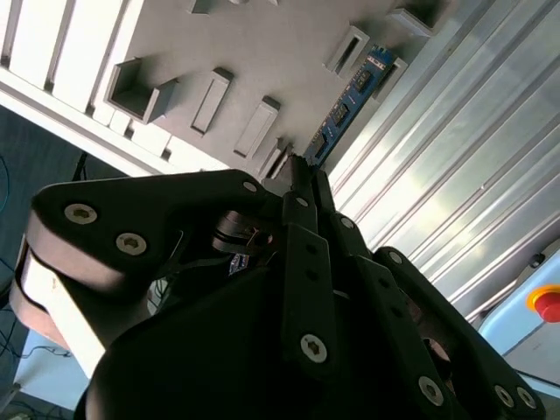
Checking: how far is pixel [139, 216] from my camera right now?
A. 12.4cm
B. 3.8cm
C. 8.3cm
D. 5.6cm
C
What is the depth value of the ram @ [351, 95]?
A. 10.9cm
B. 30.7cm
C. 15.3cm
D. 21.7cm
C
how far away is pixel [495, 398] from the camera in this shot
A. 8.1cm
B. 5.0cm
A
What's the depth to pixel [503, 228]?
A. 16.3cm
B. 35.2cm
B
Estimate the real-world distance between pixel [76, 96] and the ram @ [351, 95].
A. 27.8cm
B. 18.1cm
A
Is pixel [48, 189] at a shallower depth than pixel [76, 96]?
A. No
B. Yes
B
